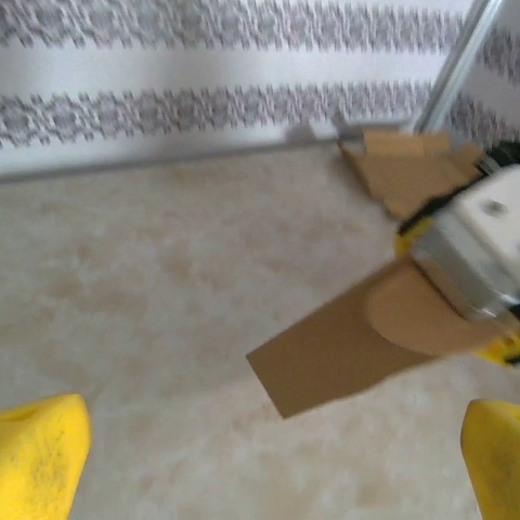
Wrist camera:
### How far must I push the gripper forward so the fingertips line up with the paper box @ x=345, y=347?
Approximately 4.6 in.

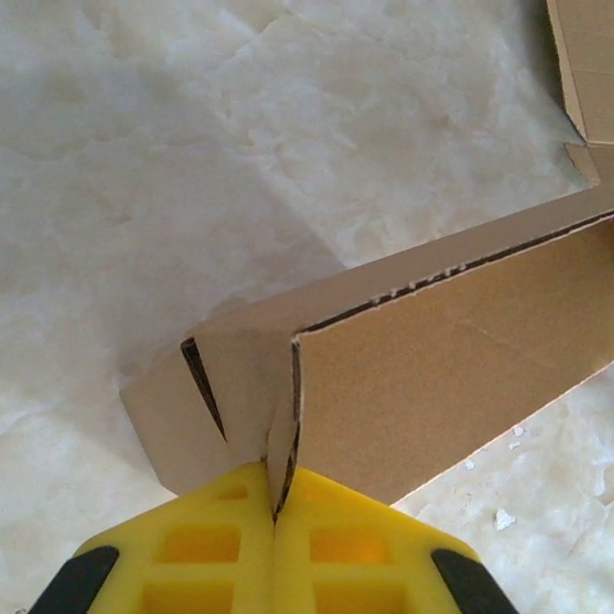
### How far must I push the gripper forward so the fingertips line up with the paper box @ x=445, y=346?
Approximately 1.6 in.

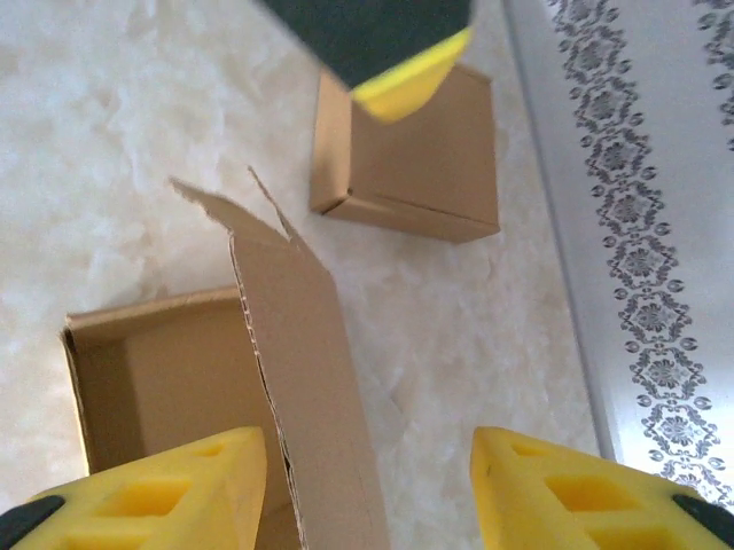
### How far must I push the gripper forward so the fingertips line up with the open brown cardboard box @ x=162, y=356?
Approximately 6.5 in.

